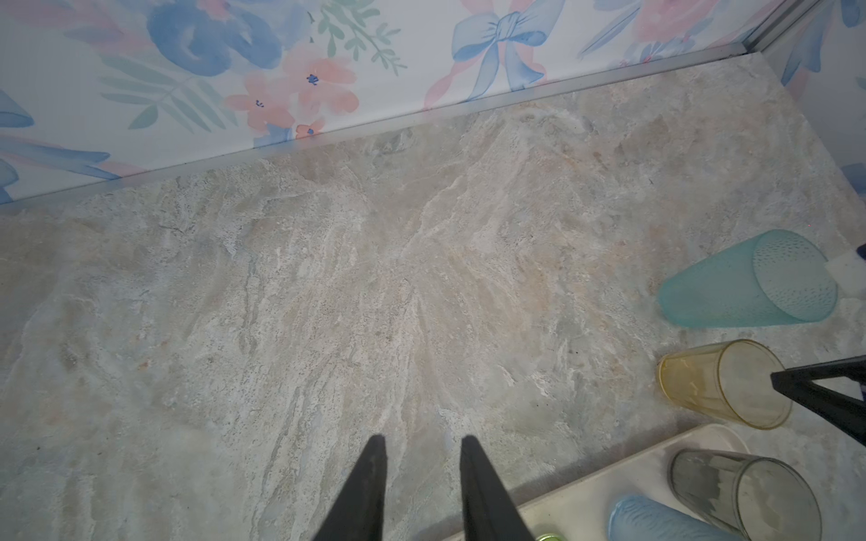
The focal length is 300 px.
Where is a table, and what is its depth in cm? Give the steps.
Pixel: (328, 281)
Edges: (381, 134), (460, 501)
Span in the image = √((460 − 381)² + (501 − 134)²) = 375 px
Physical span ≈ 41.0 cm
Depth = focal length × physical span ÷ span in the image = 300 × 41.0 ÷ 375 = 32.8 cm
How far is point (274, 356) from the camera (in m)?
0.322
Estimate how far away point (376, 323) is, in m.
0.340
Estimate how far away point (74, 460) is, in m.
0.284
